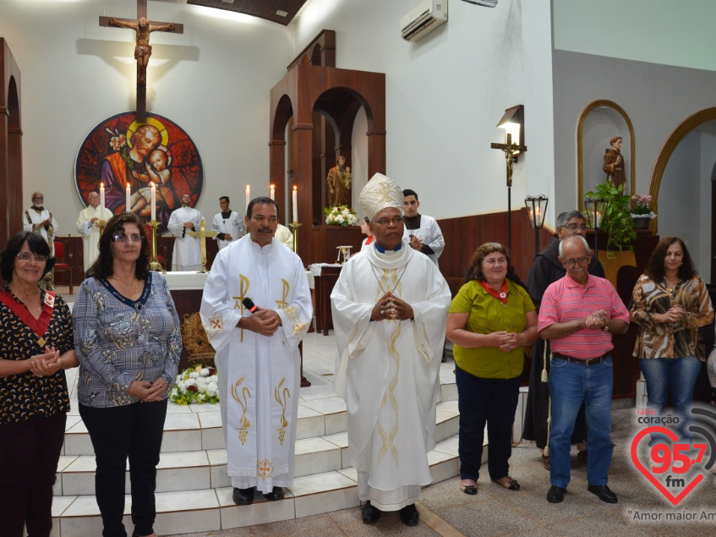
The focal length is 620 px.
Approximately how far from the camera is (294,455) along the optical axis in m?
3.74

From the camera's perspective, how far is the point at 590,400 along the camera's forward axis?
3723mm

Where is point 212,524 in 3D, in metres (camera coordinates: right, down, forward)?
(-0.81, 1.43, 3.44)

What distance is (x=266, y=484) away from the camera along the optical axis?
3.51 m

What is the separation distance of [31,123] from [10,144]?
2.80m

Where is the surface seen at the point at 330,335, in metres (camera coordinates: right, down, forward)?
(-0.39, 0.93, 8.64)

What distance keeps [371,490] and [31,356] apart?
6.21 feet

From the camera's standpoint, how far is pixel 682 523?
3460mm

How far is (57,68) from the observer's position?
39.7 feet

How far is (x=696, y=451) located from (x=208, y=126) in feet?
36.3

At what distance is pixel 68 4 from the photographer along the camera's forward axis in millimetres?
12177

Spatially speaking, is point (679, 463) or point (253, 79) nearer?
point (679, 463)

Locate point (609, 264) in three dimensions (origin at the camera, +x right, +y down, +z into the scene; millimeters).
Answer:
(2338, -39, 5804)

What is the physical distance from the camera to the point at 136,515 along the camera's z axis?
9.82 feet

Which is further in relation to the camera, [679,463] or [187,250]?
[187,250]

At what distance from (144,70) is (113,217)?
10.2m

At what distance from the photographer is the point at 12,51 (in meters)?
11.8

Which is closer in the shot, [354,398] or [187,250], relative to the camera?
[354,398]

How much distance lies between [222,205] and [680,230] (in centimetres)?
709

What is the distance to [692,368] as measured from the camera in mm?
4252

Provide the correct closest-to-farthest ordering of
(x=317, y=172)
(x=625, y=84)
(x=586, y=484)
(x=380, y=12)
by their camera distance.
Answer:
(x=586, y=484)
(x=625, y=84)
(x=380, y=12)
(x=317, y=172)

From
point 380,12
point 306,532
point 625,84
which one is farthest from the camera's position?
point 380,12

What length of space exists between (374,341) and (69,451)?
2.11 meters
